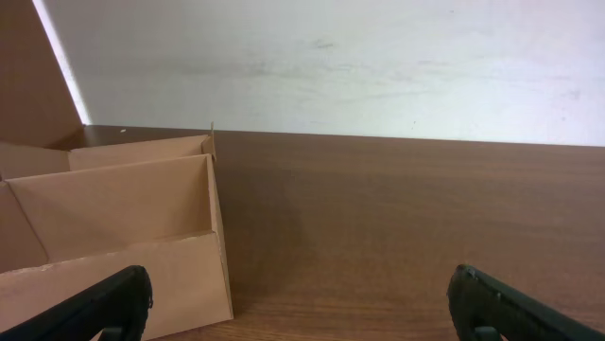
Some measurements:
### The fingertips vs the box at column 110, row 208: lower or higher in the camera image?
lower

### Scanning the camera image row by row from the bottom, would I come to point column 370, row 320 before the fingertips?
yes

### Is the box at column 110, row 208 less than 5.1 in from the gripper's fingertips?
no

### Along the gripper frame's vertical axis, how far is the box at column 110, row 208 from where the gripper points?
down by 4.2 in

